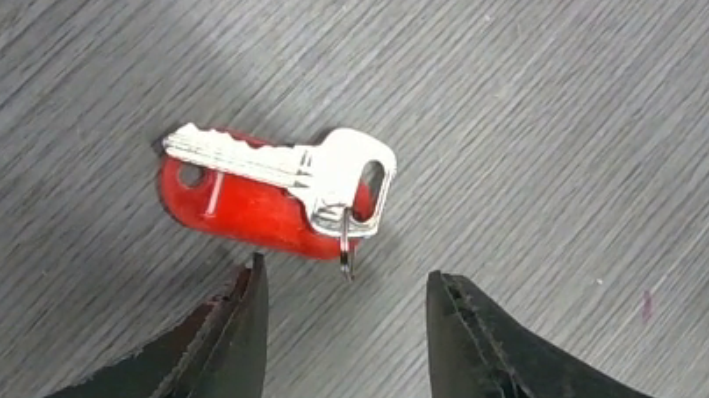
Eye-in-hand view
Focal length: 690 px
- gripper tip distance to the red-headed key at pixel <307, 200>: 0.022 meters.
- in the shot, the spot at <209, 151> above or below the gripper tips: Above.
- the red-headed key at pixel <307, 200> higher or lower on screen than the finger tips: Higher.
